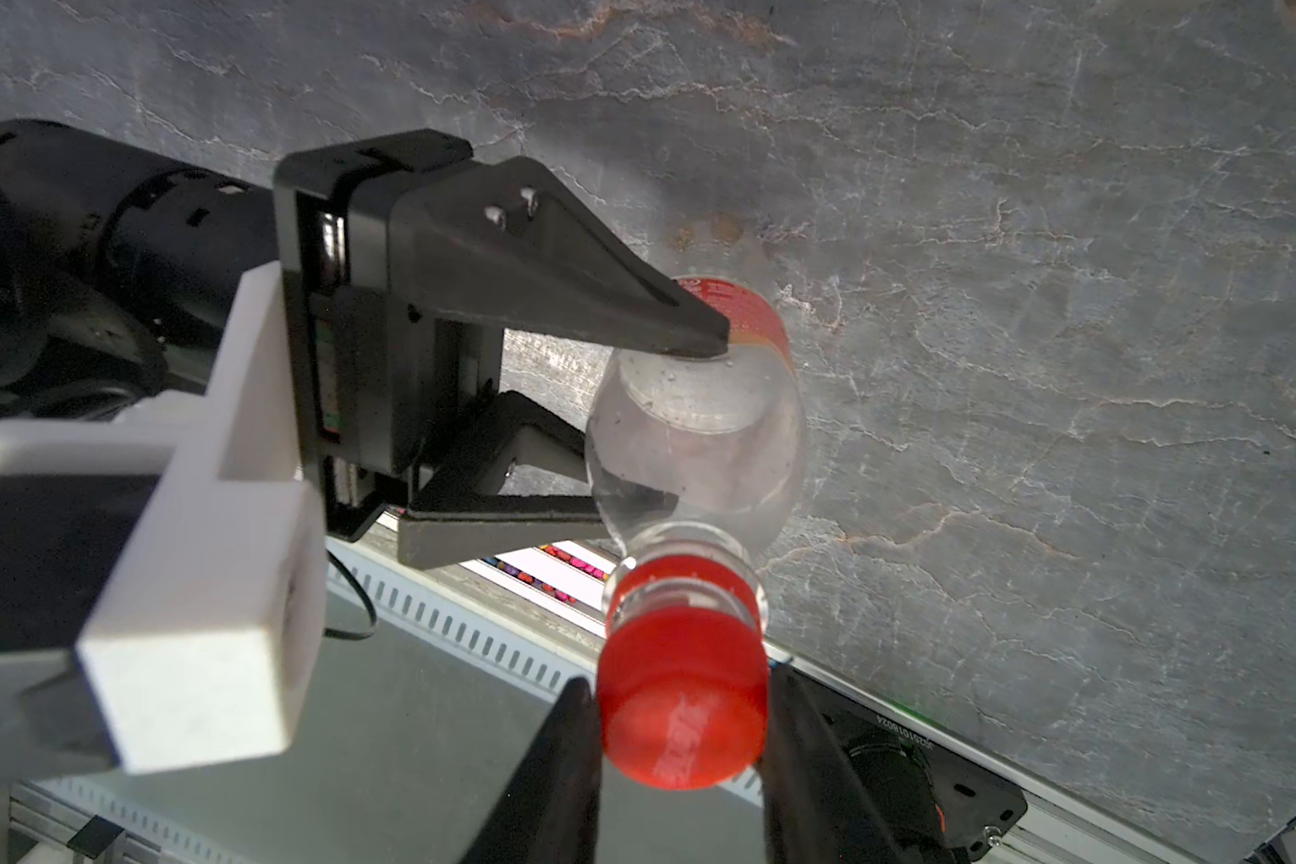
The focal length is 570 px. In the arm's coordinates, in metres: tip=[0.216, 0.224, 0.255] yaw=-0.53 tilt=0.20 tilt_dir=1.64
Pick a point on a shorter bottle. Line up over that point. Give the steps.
Shorter bottle: at (674, 613)
Where the gripper would land: (679, 715)
Offset right in the image ≈ -0.001 m
Offset up in the image ≈ 0.016 m
Image right, in the arm's axes = (cos(yaw), sin(yaw)) = (cos(-0.53), sin(-0.53)) = (0.863, -0.506)
Image up, in the arm's axes = (-sin(yaw), cos(yaw)) = (0.506, 0.863)
Move = offset right × image right + offset up × image up = -0.001 × (0.863, -0.506) + 0.016 × (0.506, 0.863) = (0.007, 0.014) m
Target = tip + move = (0.216, 0.224) + (0.007, 0.014) = (0.223, 0.238) m
Length of the move = √(0.007² + 0.014²) = 0.016 m
Already lined up (within 0.02 m)? 0.016 < 0.02, so yes
